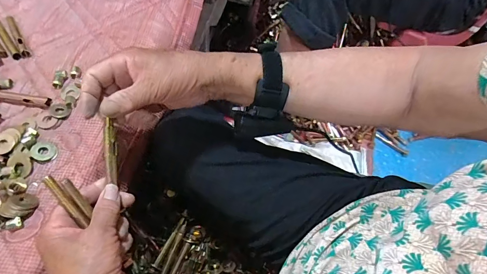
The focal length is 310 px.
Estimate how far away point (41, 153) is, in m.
0.357
